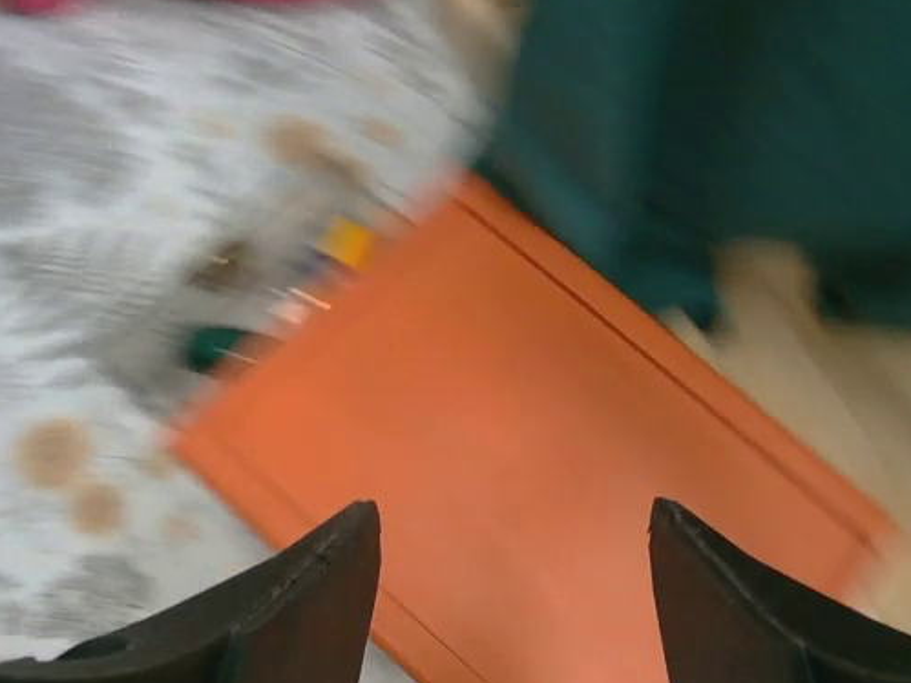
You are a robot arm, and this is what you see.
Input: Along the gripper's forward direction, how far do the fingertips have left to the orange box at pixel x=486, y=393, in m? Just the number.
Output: 0.104
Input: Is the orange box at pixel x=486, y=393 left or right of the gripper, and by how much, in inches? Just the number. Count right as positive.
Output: -0.5
